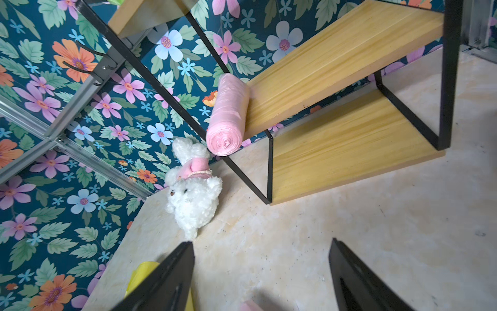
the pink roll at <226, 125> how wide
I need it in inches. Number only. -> 1.8
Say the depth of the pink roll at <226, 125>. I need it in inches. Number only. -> 8.3
